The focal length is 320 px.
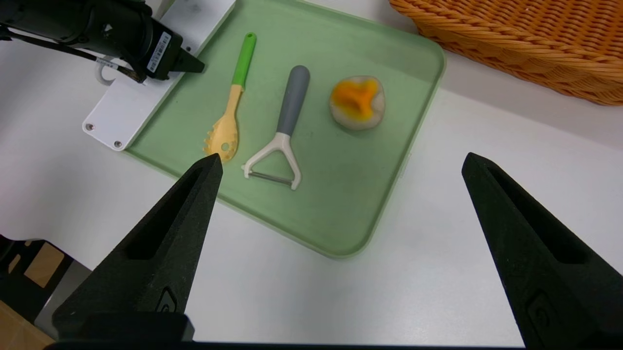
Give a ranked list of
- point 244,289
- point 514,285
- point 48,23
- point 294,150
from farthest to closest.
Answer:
point 294,150 → point 244,289 → point 48,23 → point 514,285

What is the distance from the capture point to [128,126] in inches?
14.87

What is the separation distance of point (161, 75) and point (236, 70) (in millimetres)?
93

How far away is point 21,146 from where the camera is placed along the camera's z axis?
433mm

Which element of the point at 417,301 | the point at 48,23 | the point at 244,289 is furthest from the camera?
the point at 244,289

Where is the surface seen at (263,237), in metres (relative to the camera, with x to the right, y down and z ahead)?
(-0.055, 0.067, 0.347)

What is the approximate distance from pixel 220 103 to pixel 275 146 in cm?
10.2

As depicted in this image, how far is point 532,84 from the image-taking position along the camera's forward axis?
0.340m

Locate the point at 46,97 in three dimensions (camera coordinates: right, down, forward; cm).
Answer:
(-38.2, -11.4, 44.6)

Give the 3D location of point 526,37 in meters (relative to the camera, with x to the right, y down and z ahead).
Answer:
(0.178, -0.117, 0.261)

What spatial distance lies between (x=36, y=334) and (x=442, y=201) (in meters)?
0.617

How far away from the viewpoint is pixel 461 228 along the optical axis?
12.48 inches

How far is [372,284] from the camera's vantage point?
31.8 centimetres

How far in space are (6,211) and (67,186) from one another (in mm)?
91

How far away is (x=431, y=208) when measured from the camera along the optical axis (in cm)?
32.6

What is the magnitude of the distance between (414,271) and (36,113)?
54.2 cm

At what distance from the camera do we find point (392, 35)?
1.233ft

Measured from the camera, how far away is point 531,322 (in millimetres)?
74

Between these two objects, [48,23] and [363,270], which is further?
[363,270]

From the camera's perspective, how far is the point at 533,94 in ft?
1.107

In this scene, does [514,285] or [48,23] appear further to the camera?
[48,23]

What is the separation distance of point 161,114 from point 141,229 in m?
0.367

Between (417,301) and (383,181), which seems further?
(383,181)
